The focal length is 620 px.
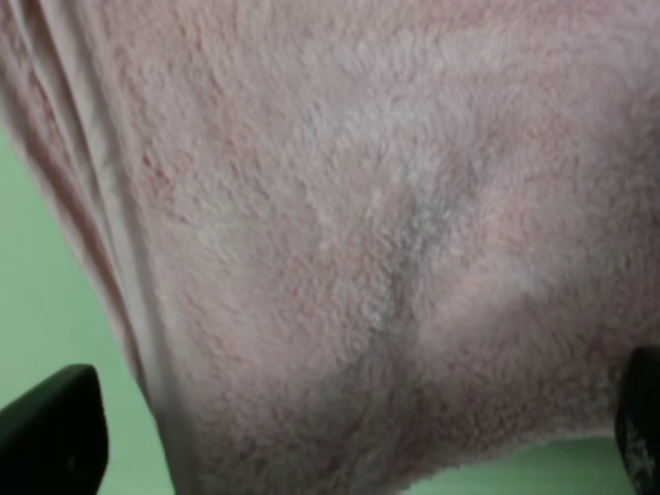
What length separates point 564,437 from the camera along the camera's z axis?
0.112m

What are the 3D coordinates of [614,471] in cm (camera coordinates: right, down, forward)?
(4.5, 3.5, 10.2)

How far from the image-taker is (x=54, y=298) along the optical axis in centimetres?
17.9

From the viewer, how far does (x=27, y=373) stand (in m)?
0.187

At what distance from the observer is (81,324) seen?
18.1cm

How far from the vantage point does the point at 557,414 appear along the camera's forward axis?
109 mm

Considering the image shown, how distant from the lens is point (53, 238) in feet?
0.570

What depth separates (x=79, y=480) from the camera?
0.288ft

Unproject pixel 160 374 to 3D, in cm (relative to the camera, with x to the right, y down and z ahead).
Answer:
(-3.3, 2.3, 11.9)

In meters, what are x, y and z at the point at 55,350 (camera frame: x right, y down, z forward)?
(-0.082, 0.029, 0.184)

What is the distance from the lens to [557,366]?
10.7 cm

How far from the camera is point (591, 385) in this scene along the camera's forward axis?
0.346 ft
